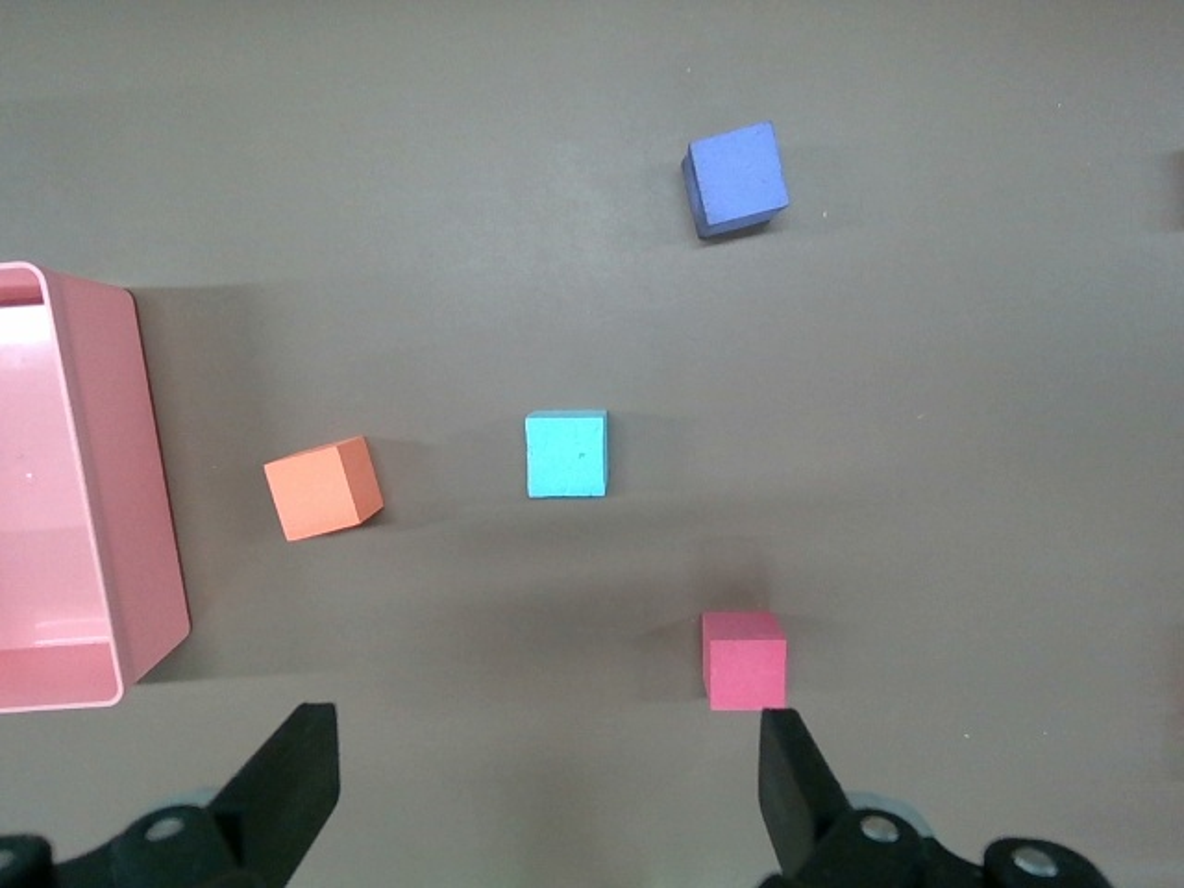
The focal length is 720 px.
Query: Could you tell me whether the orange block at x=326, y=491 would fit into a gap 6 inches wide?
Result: Yep
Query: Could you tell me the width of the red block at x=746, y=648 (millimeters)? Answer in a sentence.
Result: Width-wise, the red block at x=746, y=648 comes in at 64 millimeters.
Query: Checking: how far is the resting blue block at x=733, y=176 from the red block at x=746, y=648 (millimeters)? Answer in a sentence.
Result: The distance separating the resting blue block at x=733, y=176 and the red block at x=746, y=648 is roughly 349 millimeters.
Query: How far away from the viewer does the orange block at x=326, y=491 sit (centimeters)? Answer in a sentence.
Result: The camera sees the orange block at x=326, y=491 at a depth of 53.8 centimeters.
